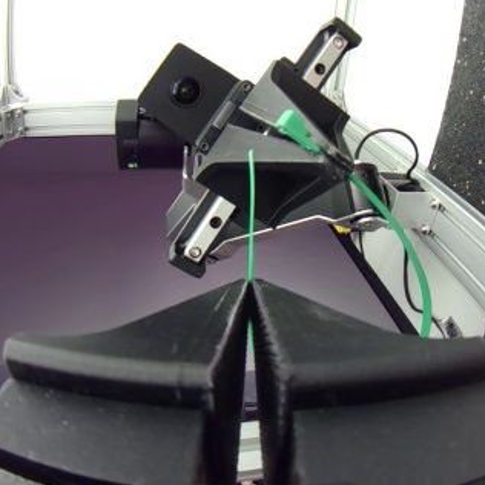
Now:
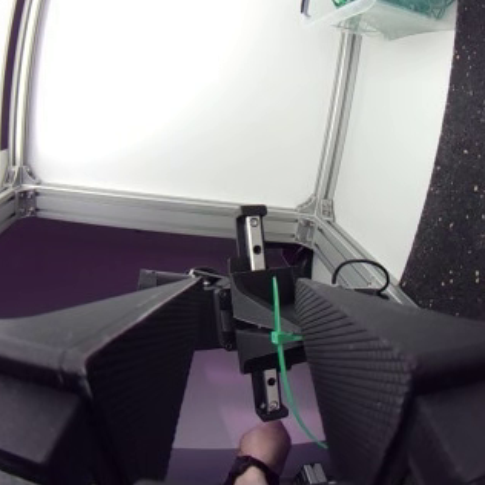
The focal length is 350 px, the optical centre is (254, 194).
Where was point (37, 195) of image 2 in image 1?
[25, 113]
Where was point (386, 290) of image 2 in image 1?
[413, 173]
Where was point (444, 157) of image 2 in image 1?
[470, 27]
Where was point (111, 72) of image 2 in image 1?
out of view
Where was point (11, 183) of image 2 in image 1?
out of view
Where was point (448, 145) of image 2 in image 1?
[474, 14]
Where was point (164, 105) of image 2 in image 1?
[157, 0]
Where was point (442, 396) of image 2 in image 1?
on the gripper
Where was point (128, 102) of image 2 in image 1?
[116, 1]
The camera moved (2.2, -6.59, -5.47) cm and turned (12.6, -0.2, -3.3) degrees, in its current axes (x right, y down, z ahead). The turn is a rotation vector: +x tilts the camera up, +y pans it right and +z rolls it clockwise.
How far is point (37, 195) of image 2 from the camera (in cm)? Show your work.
In image 1: (25, 113)
Lens distortion: too large to triangulate
Estimated depth ≈ 71.8 cm
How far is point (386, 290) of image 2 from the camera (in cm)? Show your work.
In image 1: (413, 173)
Lens distortion: too large to triangulate
Estimated depth ≈ 51.2 cm
